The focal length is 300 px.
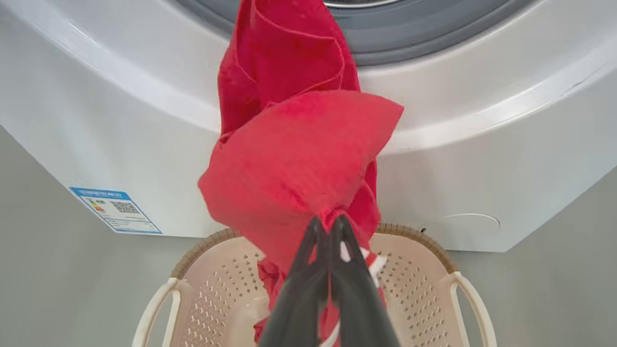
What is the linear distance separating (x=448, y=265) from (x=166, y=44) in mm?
304

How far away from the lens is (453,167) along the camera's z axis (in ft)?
0.872

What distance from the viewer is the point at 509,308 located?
36.5 cm

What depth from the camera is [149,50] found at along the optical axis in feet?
0.676

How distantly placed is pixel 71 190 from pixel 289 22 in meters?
0.322

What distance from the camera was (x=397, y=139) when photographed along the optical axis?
25.1cm

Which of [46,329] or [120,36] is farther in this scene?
[46,329]

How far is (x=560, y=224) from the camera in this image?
435 mm

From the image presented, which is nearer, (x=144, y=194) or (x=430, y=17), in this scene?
(x=430, y=17)

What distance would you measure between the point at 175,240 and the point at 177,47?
0.318m

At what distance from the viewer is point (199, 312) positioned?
30.4 centimetres

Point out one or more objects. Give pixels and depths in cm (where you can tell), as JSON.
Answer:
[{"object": "clothes", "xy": [295, 160]}, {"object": "basket", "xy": [422, 298], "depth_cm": 32.4}]

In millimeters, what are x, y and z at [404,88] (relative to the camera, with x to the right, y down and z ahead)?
(75, -66, 221)

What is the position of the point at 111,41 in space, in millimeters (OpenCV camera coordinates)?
(-131, -88, 202)

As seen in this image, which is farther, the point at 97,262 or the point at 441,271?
the point at 97,262

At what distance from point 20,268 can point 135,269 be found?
156 millimetres

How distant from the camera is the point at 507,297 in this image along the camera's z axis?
0.373 metres

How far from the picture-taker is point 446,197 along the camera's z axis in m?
0.310
